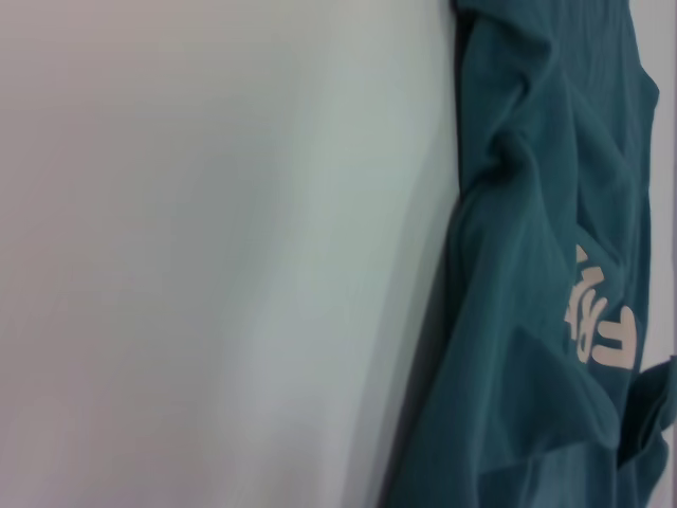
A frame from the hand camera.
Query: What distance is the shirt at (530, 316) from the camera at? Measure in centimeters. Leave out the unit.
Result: 30
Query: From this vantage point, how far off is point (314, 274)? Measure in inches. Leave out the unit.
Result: 7
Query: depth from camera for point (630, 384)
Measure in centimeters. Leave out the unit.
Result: 48
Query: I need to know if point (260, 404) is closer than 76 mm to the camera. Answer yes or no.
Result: no
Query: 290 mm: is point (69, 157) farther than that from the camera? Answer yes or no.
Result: no
